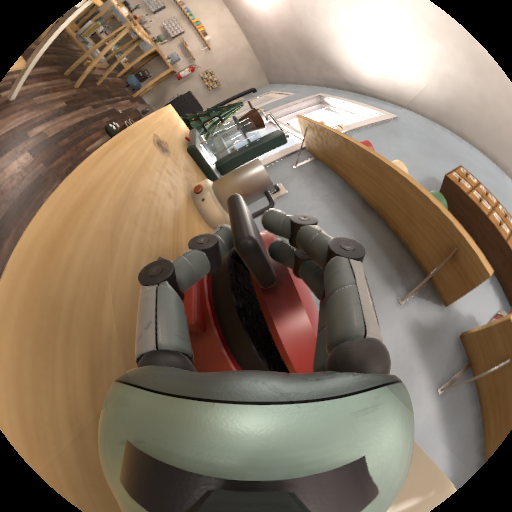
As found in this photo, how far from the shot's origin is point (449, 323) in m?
0.288

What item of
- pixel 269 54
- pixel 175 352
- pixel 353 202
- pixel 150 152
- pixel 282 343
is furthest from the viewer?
pixel 269 54

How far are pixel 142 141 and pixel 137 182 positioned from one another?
123 millimetres

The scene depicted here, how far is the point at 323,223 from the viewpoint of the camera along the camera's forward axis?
24.41 inches

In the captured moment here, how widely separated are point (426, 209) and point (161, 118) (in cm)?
73.4

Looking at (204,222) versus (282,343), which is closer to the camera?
(282,343)

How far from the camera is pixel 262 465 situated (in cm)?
1.4

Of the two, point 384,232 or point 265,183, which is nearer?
point 265,183

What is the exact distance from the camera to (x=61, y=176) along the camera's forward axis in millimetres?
645

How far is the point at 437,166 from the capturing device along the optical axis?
0.502 m

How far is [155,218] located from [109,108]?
8.645 feet

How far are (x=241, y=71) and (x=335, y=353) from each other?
14.823 ft

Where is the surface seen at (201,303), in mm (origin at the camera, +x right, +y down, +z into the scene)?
(-46, 40, 150)

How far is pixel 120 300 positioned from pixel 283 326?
4.97 inches

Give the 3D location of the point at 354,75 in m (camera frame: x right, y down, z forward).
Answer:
(0.944, -1.729, 0.994)

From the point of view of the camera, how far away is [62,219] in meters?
0.082

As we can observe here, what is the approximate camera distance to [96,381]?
0.063 meters

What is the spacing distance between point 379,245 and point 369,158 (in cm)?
27.0

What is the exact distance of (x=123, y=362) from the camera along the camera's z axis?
9.0 cm

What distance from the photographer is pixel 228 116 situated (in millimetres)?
1108

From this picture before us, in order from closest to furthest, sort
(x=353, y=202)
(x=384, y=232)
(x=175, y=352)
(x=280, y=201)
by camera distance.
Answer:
1. (x=175, y=352)
2. (x=384, y=232)
3. (x=353, y=202)
4. (x=280, y=201)

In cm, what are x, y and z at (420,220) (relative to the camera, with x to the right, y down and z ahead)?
(41.9, -9.0, 33.8)

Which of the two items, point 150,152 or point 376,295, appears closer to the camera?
point 150,152
